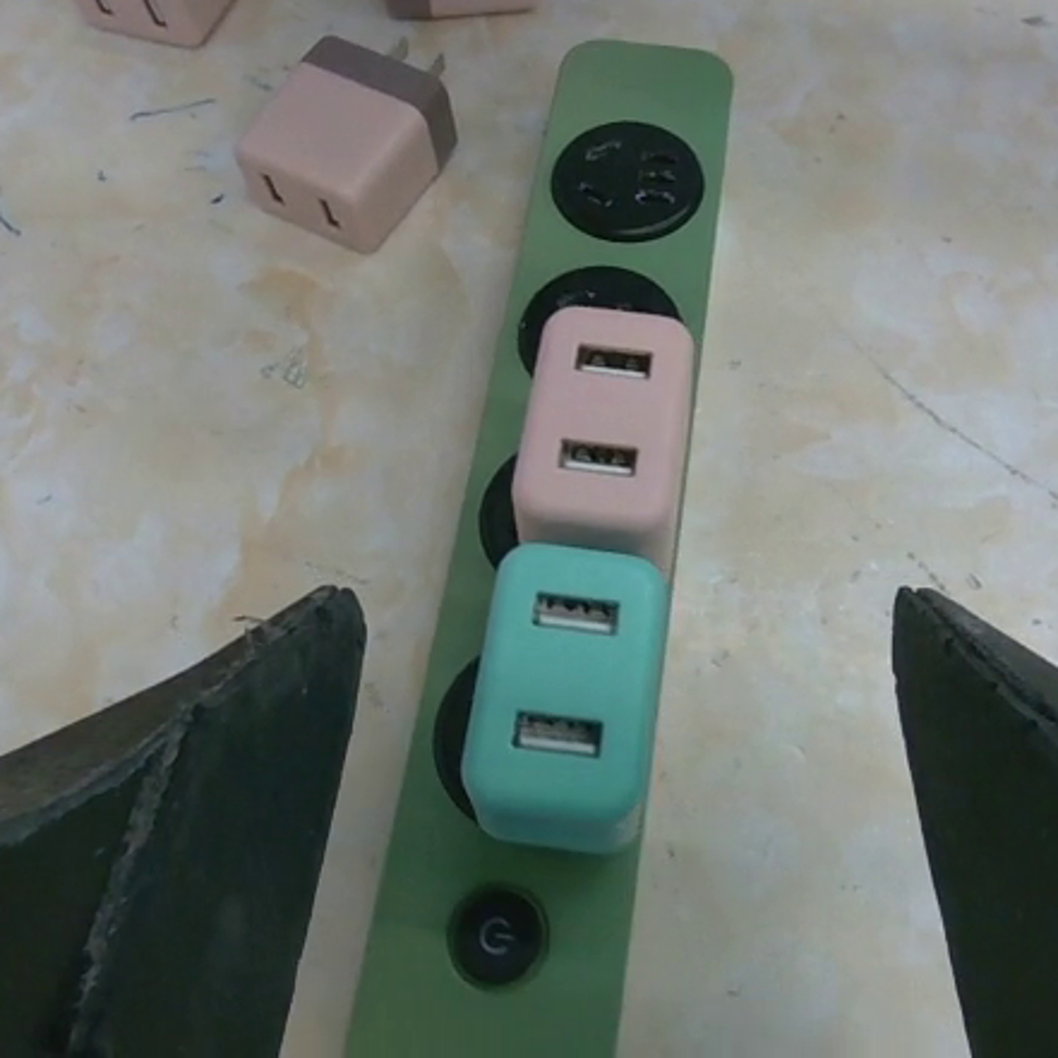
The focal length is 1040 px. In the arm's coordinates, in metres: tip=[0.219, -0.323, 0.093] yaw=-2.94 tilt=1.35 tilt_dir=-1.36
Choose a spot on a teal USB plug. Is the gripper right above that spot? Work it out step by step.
Teal USB plug: pixel (560, 732)
Spot straight below the gripper: (625, 625)
Offset right in the picture ≈ -0.009 m
Offset up in the picture ≈ -0.015 m
Picture right, in the arm's axes = (cos(yaw), sin(yaw)) = (cos(-2.94), sin(-2.94)) = (-0.980, -0.200)
Picture up, in the arm's axes = (-sin(yaw), cos(yaw)) = (0.200, -0.980)
Move = offset right × picture right + offset up × picture up = -0.009 × (-0.980, -0.200) + (-0.015) × (0.200, -0.980) = (0.006, 0.017) m
Goal = tip + move = (0.219, -0.323) + (0.006, 0.017) = (0.225, -0.306) m
Length of the move = √(0.006² + 0.017²) = 0.018 m
Lined up (within 0.02 m)? 0.018 < 0.02, so yes
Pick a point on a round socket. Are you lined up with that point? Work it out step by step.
Round socket: pixel (624, 171)
Spot straight below the gripper: (625, 625)
Offset right in the picture ≈ -0.002 m
Offset up in the picture ≈ 0.131 m
Picture right, in the arm's axes = (cos(yaw), sin(yaw)) = (cos(-2.94), sin(-2.94)) = (-0.980, -0.200)
Picture up, in the arm's axes = (-sin(yaw), cos(yaw)) = (0.200, -0.980)
Move = offset right × picture right + offset up × picture up = -0.002 × (-0.980, -0.200) + 0.131 × (0.200, -0.980) = (0.028, -0.128) m
Goal = tip + move = (0.219, -0.323) + (0.028, -0.128) = (0.247, -0.451) m
Length of the move = √(0.028² + (-0.128)²) = 0.131 m
Lined up (within 0.02 m)? 0.131 ≥ 0.02, so no
